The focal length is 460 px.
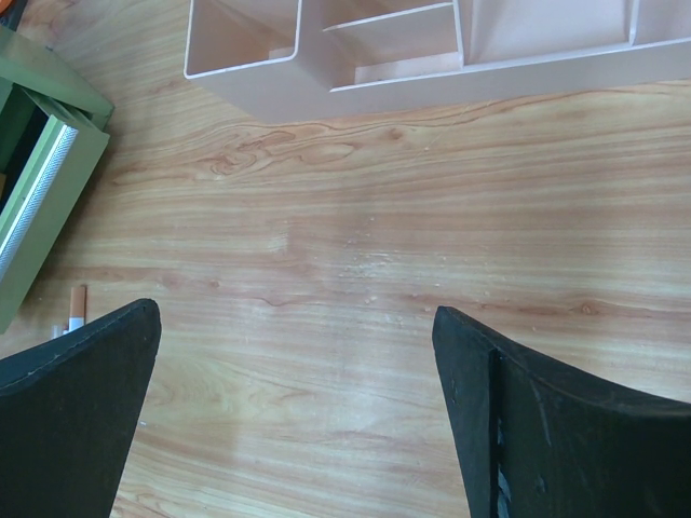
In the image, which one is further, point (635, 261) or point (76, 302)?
point (76, 302)

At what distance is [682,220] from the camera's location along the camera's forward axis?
25.0 cm

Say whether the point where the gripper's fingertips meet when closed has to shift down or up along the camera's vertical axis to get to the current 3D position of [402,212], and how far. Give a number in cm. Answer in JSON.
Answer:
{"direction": "up", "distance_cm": 4.8}

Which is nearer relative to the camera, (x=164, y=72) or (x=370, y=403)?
(x=370, y=403)

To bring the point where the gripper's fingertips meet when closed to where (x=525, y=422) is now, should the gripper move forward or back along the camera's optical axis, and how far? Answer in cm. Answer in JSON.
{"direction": "back", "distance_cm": 6.3}

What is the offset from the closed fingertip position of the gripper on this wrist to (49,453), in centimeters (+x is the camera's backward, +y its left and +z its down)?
(6.4, 4.0, 2.0)

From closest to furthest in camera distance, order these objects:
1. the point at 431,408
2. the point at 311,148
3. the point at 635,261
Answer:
the point at 635,261
the point at 431,408
the point at 311,148

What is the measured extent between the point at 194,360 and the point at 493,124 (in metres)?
0.284

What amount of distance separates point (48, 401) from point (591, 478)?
92mm

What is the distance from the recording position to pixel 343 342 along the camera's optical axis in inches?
12.63

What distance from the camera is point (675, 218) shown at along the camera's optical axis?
0.824 ft

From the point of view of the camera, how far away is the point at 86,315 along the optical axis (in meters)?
0.433

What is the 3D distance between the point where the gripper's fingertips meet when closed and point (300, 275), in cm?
19.2

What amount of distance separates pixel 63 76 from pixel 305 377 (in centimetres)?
36.8

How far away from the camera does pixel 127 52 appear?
44.3cm

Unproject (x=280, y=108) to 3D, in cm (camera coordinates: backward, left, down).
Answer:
(-32.8, 4.7, -10.8)

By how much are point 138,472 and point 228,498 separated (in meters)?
0.098

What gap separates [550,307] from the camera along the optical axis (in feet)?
0.889

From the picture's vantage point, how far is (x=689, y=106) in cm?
25.4

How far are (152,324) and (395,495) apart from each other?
223 millimetres

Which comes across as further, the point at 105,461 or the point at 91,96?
the point at 91,96

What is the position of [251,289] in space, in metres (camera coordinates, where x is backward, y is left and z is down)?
(-0.356, 0.074, 0.024)

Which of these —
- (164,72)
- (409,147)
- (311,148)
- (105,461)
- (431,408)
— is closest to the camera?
(105,461)

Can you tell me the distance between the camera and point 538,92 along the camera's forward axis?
0.280 metres

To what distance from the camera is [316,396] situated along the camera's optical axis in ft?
1.066

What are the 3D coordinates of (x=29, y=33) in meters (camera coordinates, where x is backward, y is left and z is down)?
(-0.520, 0.377, -0.269)

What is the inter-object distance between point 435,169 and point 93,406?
0.828 feet
